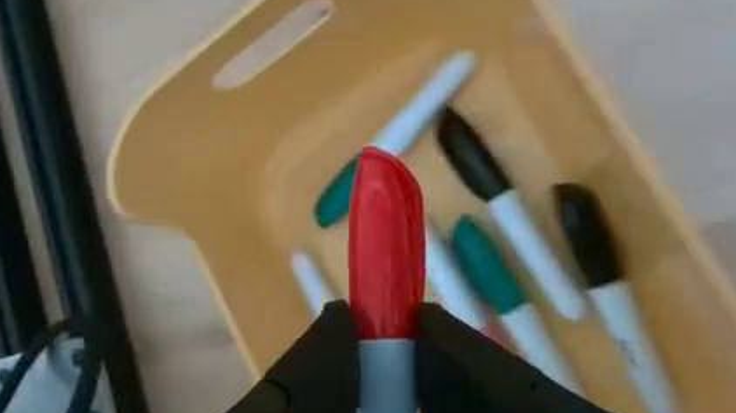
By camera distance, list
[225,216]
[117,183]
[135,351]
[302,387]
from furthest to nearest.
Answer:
1. [135,351]
2. [225,216]
3. [117,183]
4. [302,387]

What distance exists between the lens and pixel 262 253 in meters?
0.23

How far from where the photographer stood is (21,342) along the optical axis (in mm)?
271

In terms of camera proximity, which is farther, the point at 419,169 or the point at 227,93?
the point at 419,169

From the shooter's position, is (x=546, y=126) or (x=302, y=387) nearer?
(x=302, y=387)

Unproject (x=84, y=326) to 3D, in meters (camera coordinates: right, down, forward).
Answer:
(-0.132, 0.056, 0.251)

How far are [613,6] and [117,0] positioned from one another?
228 millimetres

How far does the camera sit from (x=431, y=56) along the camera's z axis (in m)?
0.23

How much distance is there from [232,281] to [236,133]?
0.188ft

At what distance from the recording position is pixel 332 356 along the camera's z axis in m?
0.08

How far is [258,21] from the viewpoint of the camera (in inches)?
6.79

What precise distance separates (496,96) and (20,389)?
252mm

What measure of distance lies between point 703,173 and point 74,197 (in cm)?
26.9

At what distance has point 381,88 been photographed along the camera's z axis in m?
0.23

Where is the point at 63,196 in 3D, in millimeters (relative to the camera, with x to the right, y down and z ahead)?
(-150, -5, 266)

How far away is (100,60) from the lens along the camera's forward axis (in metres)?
0.28

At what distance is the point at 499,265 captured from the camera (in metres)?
0.21

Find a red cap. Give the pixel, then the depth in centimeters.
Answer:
(384, 246), 10.2 centimeters
